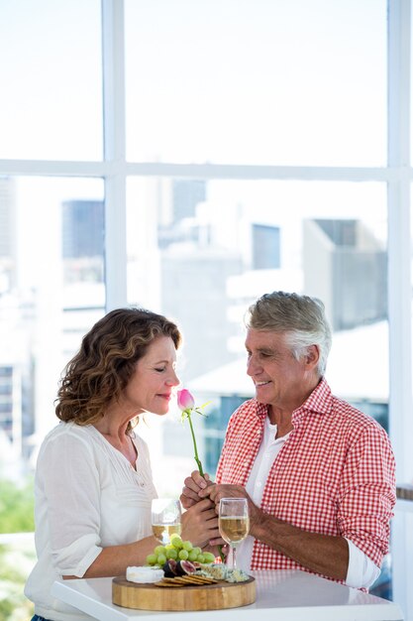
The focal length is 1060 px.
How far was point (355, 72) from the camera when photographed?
479cm

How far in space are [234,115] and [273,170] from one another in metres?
0.30

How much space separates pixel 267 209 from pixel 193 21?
88cm

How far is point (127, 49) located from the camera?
4.50 meters

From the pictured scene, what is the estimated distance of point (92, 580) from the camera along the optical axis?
9.10 ft

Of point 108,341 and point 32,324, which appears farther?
point 32,324

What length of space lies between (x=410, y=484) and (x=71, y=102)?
84.2 inches

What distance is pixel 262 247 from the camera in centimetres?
468

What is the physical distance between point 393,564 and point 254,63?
2.32 metres

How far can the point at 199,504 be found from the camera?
3.08m

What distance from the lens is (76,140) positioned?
14.6ft

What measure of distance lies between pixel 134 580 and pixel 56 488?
19.1 inches

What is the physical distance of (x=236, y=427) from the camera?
3570 millimetres

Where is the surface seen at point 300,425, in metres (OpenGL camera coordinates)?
(0.29, -0.35, -3.27)

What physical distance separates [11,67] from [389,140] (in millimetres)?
1712

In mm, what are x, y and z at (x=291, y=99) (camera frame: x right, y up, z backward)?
(381, 942, -4727)

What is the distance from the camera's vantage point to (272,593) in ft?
8.68

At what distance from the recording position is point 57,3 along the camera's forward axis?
442 cm

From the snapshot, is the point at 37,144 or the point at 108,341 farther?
the point at 37,144

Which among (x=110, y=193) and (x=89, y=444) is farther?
(x=110, y=193)

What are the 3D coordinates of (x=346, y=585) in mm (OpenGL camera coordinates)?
(376, -740, -2842)
